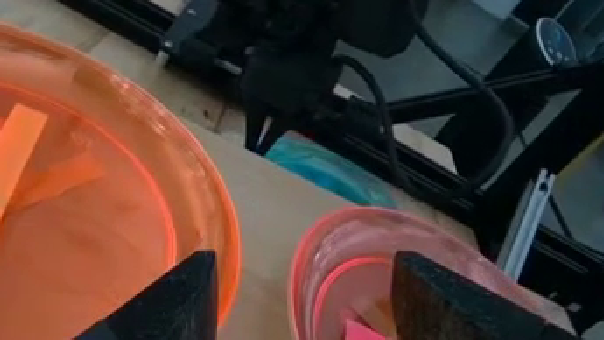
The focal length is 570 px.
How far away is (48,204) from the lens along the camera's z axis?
6.96 inches

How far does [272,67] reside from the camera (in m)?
0.46

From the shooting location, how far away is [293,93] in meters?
0.47

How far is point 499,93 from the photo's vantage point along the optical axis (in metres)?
0.60

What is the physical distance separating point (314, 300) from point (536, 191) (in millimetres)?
493

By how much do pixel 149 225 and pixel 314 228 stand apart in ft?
0.20

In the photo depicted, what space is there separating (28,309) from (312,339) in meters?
0.09

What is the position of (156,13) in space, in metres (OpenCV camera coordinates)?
(-0.163, -0.175, 0.628)

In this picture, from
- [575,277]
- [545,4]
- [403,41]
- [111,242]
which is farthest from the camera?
[545,4]

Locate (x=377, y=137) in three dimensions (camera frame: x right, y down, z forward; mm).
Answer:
(85, -37, 662)

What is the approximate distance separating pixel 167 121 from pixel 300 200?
71 mm

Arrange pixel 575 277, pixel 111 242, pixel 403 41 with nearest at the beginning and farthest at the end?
pixel 111 242
pixel 403 41
pixel 575 277

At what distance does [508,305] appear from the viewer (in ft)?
0.27

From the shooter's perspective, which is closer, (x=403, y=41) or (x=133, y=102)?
(x=133, y=102)

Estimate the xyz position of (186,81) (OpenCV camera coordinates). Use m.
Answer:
(-0.122, -0.092, 0.589)

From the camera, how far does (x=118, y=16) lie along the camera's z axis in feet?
1.92

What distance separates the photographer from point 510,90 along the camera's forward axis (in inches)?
23.59

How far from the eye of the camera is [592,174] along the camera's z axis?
4.51 metres

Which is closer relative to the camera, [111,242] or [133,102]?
[111,242]

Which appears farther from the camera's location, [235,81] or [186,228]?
[235,81]

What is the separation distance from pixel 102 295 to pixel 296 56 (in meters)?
0.31

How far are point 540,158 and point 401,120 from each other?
0.525 feet

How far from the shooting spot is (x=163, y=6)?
0.67 m
